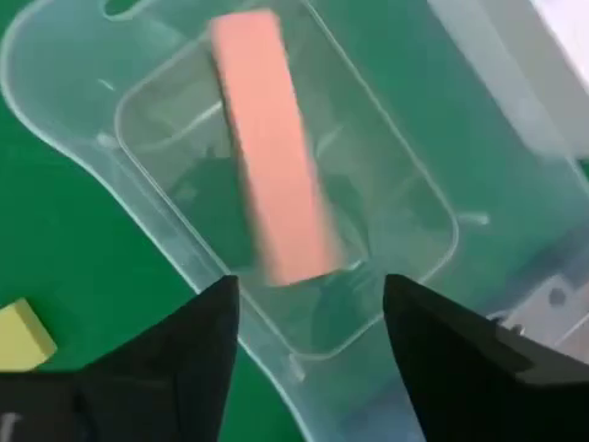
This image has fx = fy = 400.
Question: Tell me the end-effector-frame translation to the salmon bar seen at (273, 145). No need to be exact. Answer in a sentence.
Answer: You'd move 1 centimeter to the left, 3 centimeters up and 8 centimeters forward.

